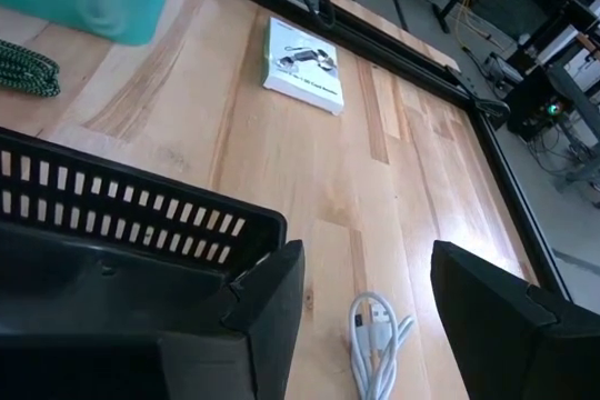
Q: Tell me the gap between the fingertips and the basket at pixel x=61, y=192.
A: Distance is 0.154 m.
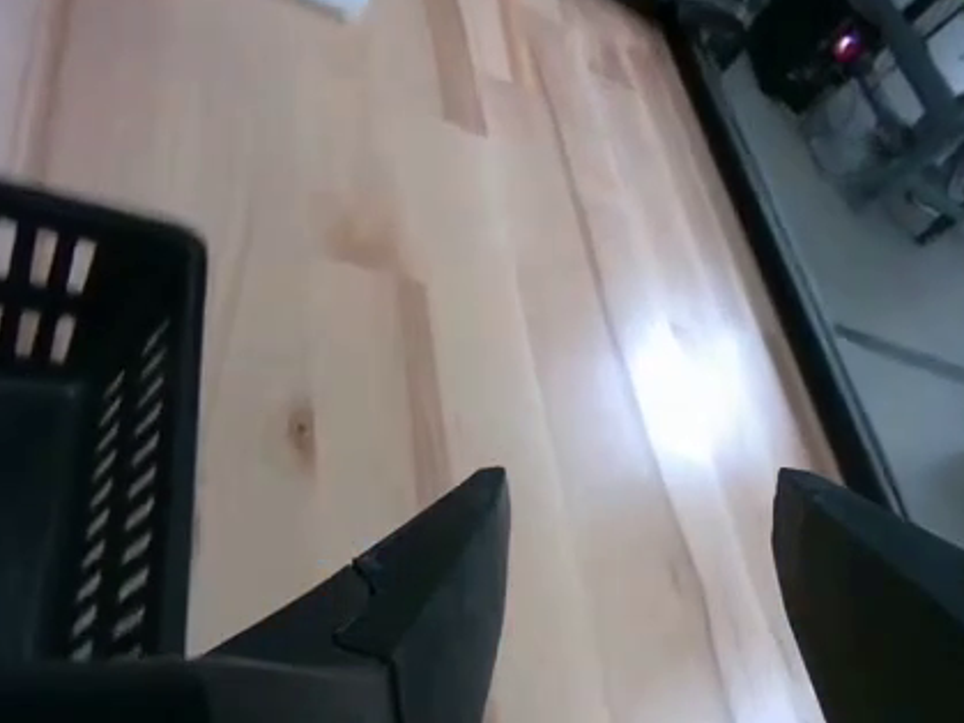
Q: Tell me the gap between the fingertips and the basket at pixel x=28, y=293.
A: Distance is 0.146 m.
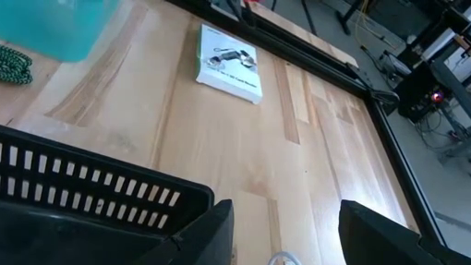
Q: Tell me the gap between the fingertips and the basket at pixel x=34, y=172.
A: Distance is 0.154 m.
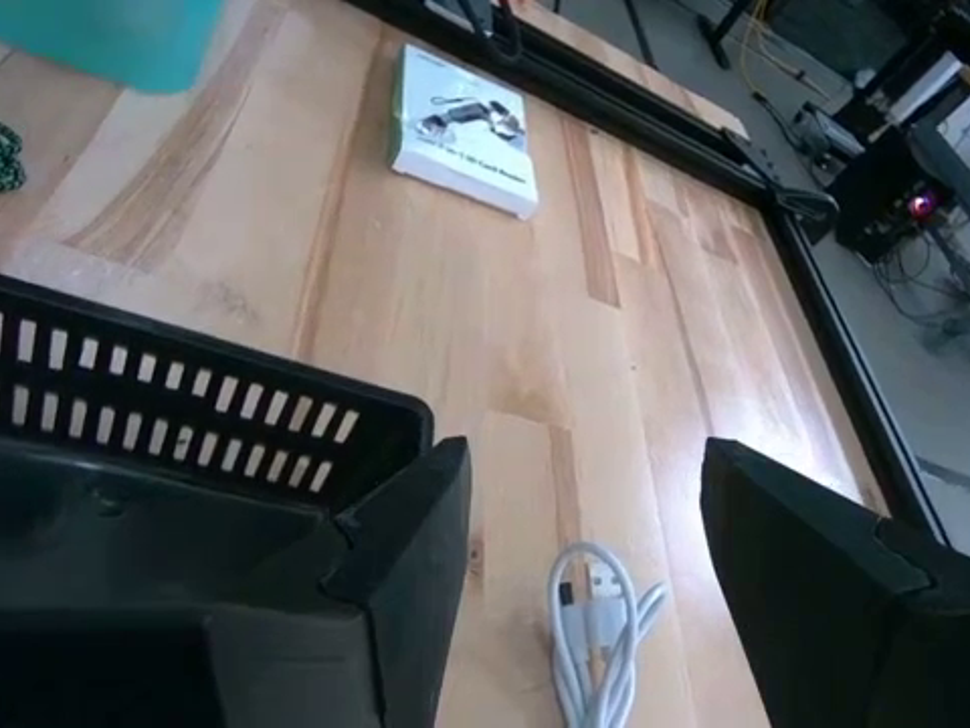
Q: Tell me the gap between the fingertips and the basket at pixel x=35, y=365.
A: Distance is 0.153 m.
